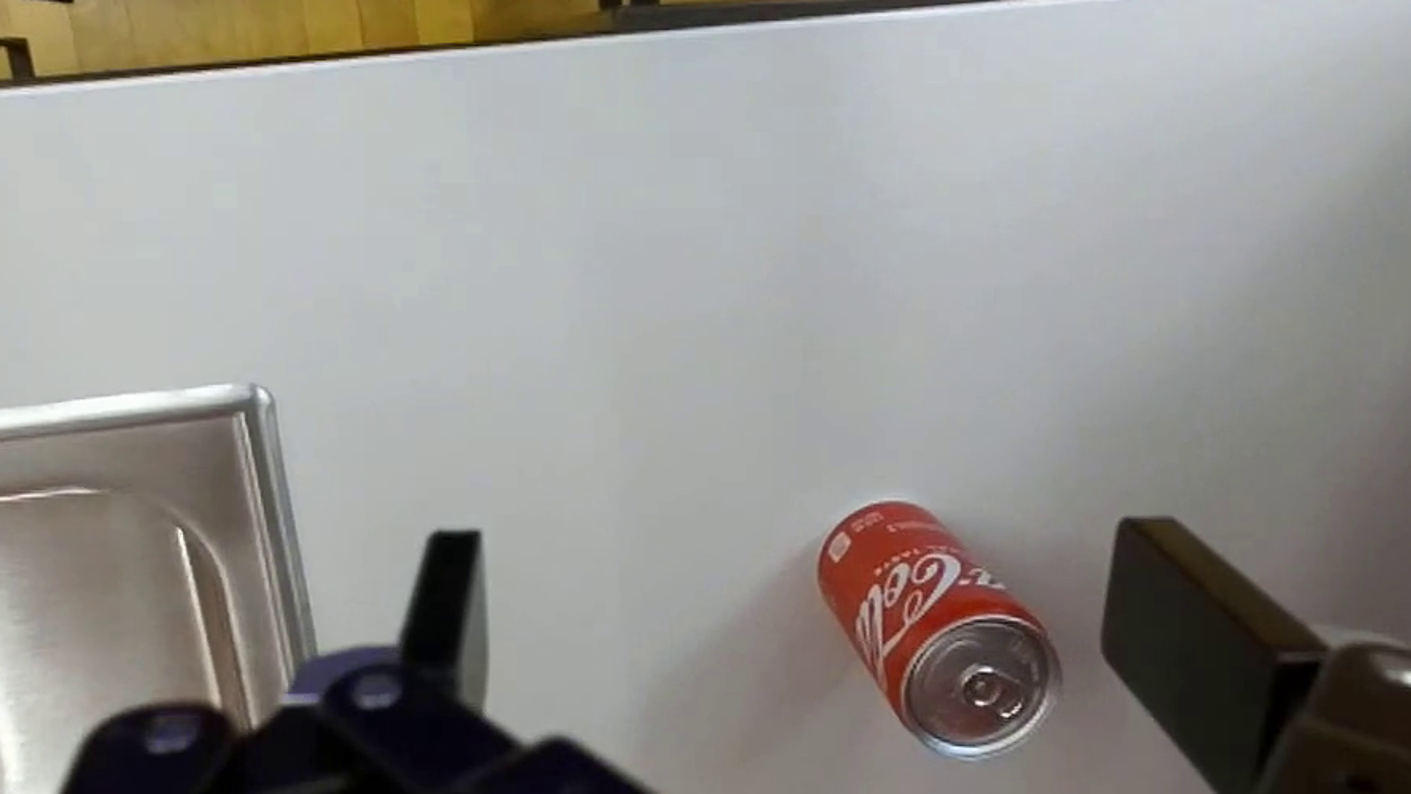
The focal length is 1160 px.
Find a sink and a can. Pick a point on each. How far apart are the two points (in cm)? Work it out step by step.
Sink: pixel (75, 640), depth: about 46.6 cm
Can: pixel (920, 594), depth: about 39.9 cm
Offset across the image: about 32.0 cm
Depth offset = 46.6 - 39.9 = 6.7 cm
Total distance = sqrt(offset across the image^2 + depth offset^2) = sqrt(32.0^2 + 6.7^2) = 32.7 cm
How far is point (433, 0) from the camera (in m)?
1.237
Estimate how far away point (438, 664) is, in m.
0.122
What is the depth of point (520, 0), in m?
1.246
